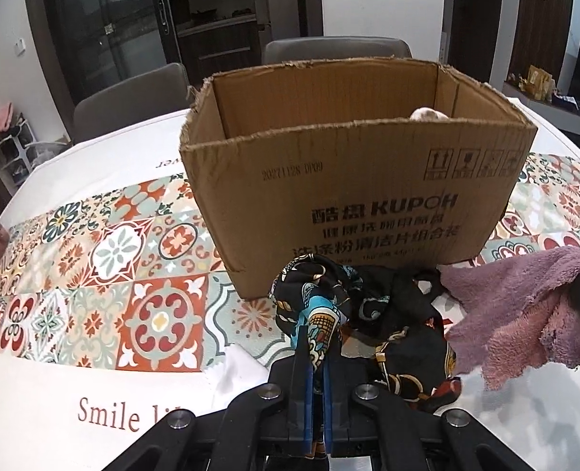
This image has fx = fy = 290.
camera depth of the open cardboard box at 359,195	17.3 cm
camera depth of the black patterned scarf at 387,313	17.3 cm
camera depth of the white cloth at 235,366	20.0 cm
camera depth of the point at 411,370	13.5 cm
